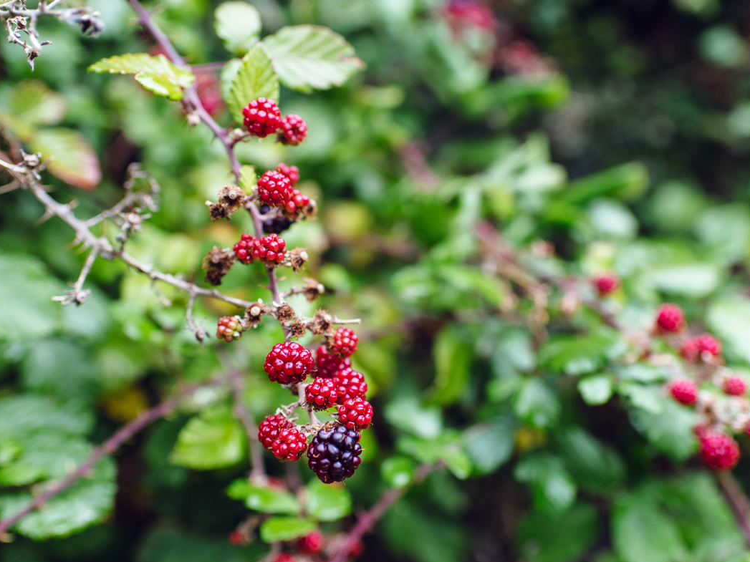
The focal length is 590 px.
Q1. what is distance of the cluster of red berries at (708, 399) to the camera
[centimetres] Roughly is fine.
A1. 21

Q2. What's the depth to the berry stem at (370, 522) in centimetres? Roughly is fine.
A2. 22

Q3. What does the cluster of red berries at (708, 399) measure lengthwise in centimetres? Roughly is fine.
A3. 6

